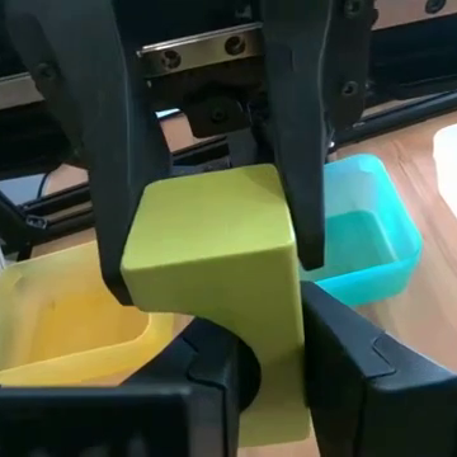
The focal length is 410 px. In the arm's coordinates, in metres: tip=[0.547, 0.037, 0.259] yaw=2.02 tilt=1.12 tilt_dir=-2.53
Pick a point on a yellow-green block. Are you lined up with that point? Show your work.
Yellow-green block: at (211, 249)
Spot straight below the gripper: (270, 299)
Gap right in the picture ~ -0.002 m
Gap up in the picture ~ -0.013 m (as if seen from straight overhead; perspective puts the point's pixel above the landing spot)
Picture right, in the arm's axes = (cos(yaw), sin(yaw)) = (cos(2.02), sin(2.02)) = (-0.434, 0.901)
Picture up, in the arm's axes = (-sin(yaw), cos(yaw)) = (-0.901, -0.434)
Move = gap right * picture right + gap up * picture up = -0.002 * (-0.434, 0.901) + (-0.013) * (-0.901, -0.434) = (0.013, 0.004) m
Target = tip + move = (0.547, 0.037) + (0.013, 0.004) = (0.560, 0.041) m
Distance to move = sqrt(0.013**2 + 0.004**2) = 0.014 m
Lined up (within 0.02 m)? 0.014 < 0.02, so yes
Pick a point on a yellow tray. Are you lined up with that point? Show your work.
Yellow tray: at (61, 337)
Spot straight below the gripper: (270, 299)
Gap right in the picture ~ -0.286 m
Gap up in the picture ~ 0.156 m (as if seen from straight overhead; perspective puts the point's pixel below the landing spot)
Picture right, in the arm's axes = (cos(yaw), sin(yaw)) = (cos(2.02), sin(2.02)) = (-0.434, 0.901)
Picture up, in the arm's axes = (-sin(yaw), cos(yaw)) = (-0.901, -0.434)
Move = gap right * picture right + gap up * picture up = -0.286 * (-0.434, 0.901) + 0.156 * (-0.901, -0.434) = (-0.016, -0.325) m
Target = tip + move = (0.547, 0.037) + (-0.016, -0.325) = (0.531, -0.288) m
Distance to move = sqrt((-0.016)**2 + (-0.325)**2) = 0.325 m
Lined up (within 0.02 m)? 0.325 >= 0.02, so no
